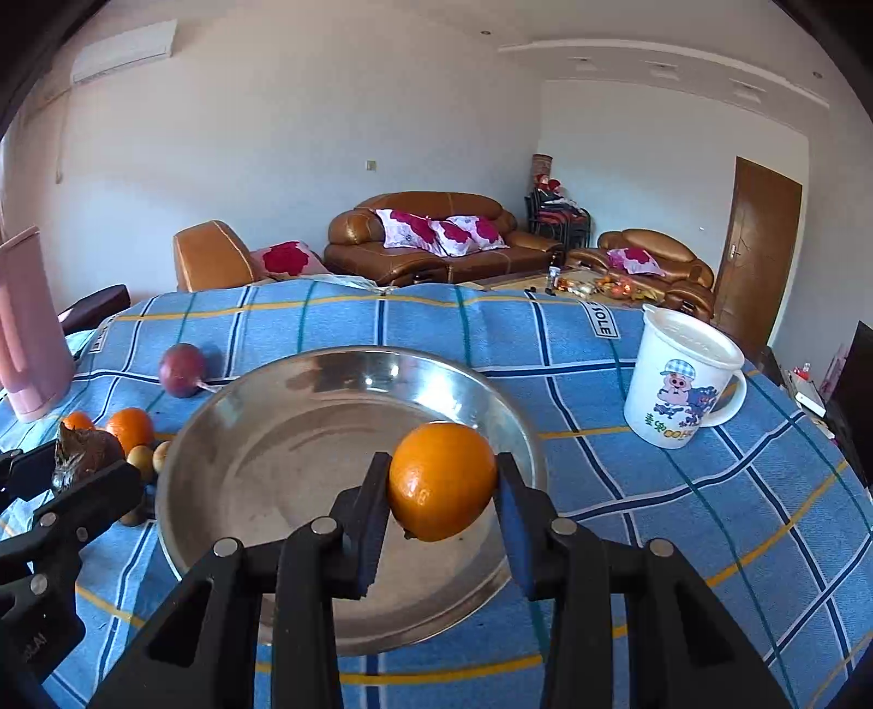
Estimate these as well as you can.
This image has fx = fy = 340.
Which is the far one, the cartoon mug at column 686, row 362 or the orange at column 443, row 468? The cartoon mug.
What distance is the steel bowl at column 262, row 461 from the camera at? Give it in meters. Approx. 0.209 m.
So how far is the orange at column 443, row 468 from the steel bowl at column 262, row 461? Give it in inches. Approx. 6.8 in.
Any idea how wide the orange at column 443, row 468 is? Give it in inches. Approx. 1.3 in.
